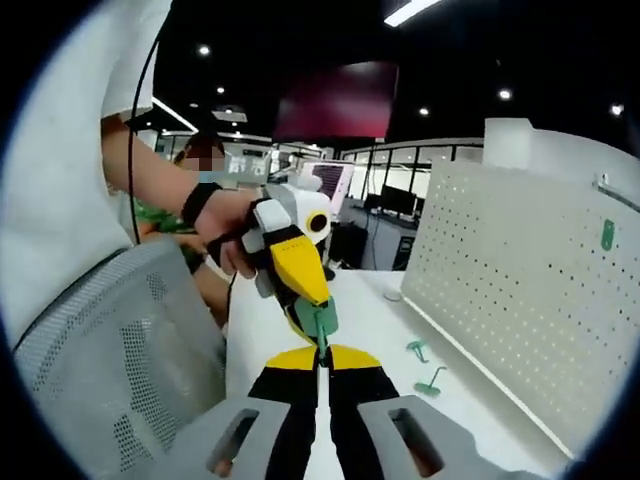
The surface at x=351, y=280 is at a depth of 23in.
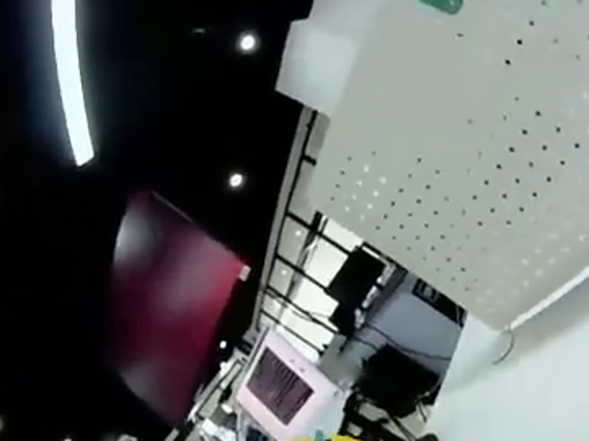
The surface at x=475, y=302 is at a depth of 17in.
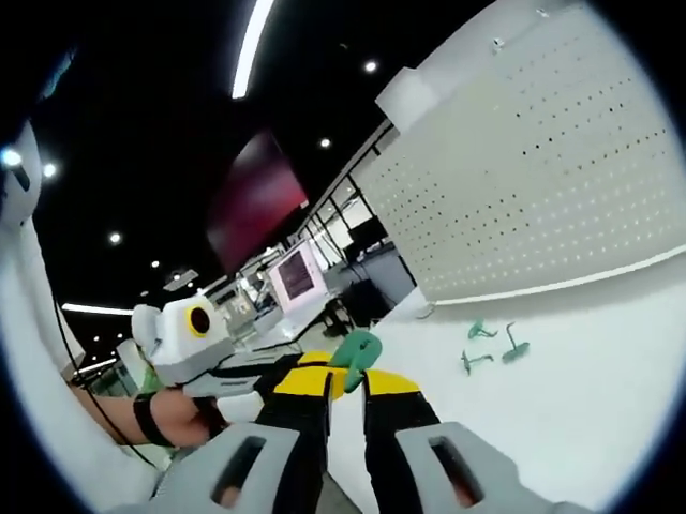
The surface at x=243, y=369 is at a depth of 6in.
